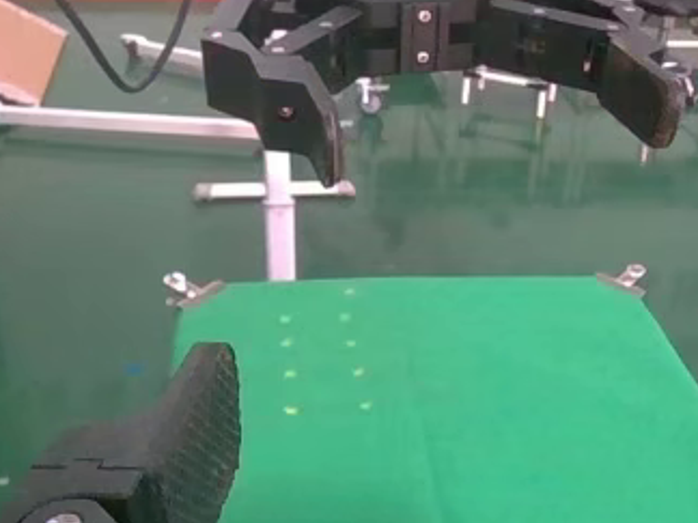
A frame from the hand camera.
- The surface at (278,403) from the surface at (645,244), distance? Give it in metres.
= 2.09
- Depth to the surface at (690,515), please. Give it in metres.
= 0.83
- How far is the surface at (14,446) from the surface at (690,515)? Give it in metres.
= 1.44
